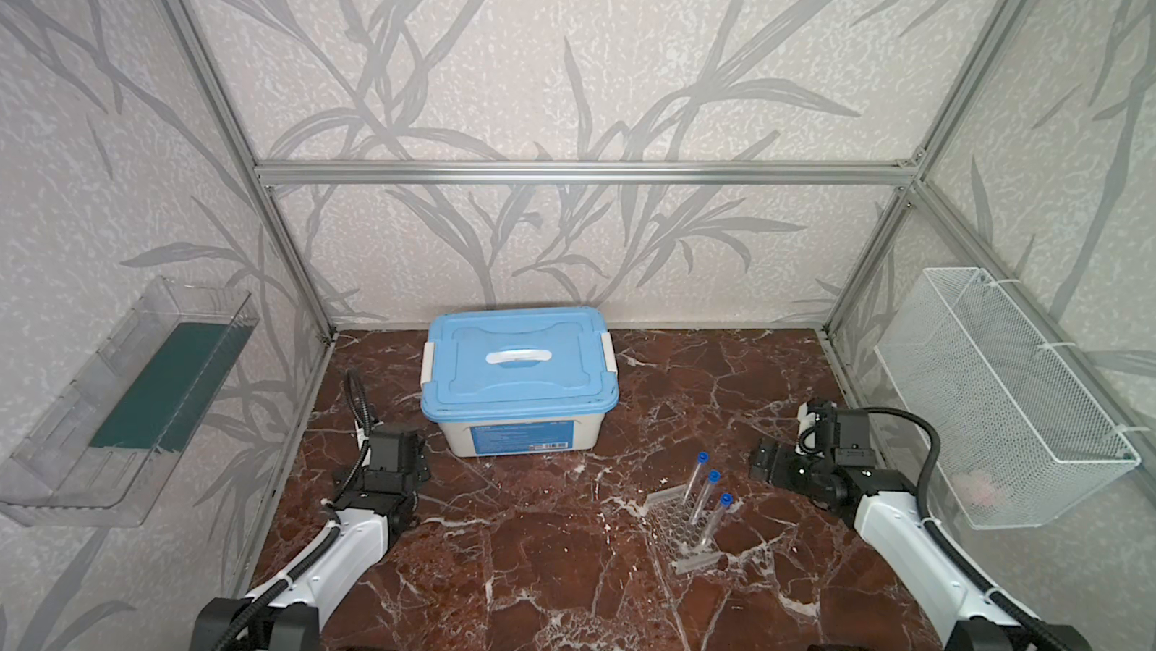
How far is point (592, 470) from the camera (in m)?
1.00
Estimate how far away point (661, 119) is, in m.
0.92
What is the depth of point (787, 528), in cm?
93.2
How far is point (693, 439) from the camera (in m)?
1.05
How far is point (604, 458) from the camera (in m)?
1.02
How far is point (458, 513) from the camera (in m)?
0.95
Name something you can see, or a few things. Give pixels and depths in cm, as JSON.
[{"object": "clear acrylic test tube rack", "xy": [692, 547], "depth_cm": 90.1}, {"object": "white wire mesh basket", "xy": [1011, 412], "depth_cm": 64.7}, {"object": "pink item in basket", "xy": [977, 486], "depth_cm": 74.4}]
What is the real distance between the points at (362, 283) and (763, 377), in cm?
90.5
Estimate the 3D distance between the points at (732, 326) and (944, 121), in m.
0.53
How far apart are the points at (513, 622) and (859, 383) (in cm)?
91.1
